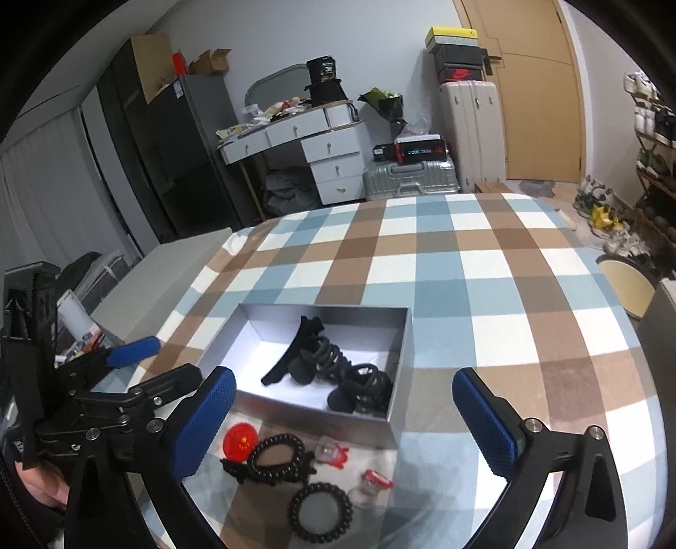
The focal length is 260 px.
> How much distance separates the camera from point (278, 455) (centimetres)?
Roughly 18.7 cm.
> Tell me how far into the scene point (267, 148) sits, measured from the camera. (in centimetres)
Roughly 139.6 cm.
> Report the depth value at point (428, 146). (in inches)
Roughly 40.5 in.
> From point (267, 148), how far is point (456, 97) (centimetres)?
Roughly 113.7 cm.
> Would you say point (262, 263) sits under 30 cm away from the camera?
No.
